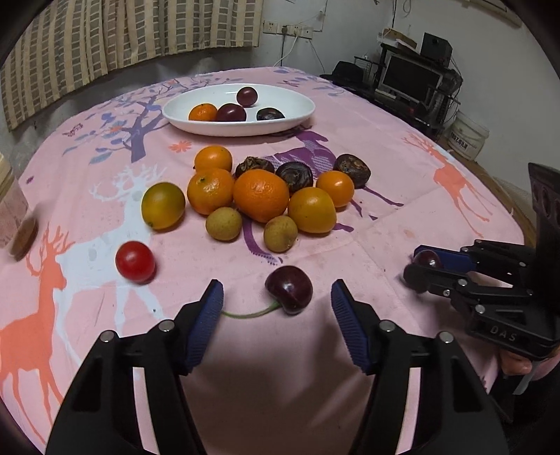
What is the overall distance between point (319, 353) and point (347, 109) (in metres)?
0.466

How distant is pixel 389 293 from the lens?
0.146 metres

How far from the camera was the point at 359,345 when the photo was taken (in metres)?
0.072

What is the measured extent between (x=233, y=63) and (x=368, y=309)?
1.288m

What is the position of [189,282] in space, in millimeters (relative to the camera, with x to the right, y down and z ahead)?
(-61, 37, 140)

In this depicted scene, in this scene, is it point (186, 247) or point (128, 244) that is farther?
point (186, 247)

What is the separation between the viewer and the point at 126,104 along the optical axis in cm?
38.4

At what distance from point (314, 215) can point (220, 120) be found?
0.624 ft

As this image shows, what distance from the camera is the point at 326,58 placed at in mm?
1089

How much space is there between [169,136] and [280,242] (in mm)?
245

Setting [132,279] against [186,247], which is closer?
[132,279]

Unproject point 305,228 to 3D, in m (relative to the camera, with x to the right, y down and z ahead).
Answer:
(0.022, -0.001, 0.167)

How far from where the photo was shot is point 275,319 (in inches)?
5.11

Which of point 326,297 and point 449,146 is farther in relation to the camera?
point 449,146

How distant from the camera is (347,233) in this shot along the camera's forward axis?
0.182 m

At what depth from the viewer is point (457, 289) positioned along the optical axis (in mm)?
101

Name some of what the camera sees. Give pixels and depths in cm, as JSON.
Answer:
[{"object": "dark cherry", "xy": [289, 289], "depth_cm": 12.1}, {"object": "white plate", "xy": [294, 119], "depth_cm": 25.5}, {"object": "pink tablecloth", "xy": [403, 210], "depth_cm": 20.9}]

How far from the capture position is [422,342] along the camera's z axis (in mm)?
65
